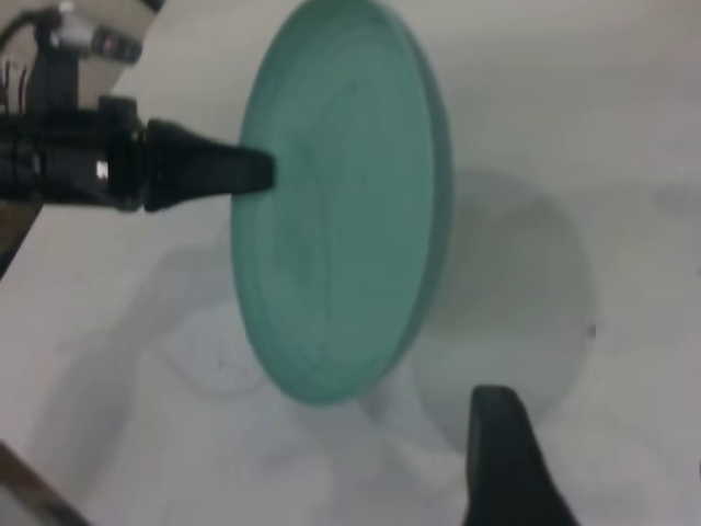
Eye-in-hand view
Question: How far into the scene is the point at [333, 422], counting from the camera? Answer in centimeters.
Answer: 44.4 centimeters

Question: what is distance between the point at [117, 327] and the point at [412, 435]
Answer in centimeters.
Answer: 33.7 centimeters

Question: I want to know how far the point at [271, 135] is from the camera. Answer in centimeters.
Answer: 39.1 centimeters

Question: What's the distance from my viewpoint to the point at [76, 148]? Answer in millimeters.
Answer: 341 millimeters

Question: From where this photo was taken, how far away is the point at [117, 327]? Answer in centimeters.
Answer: 62.6 centimeters

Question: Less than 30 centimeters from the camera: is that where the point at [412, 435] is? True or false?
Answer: false

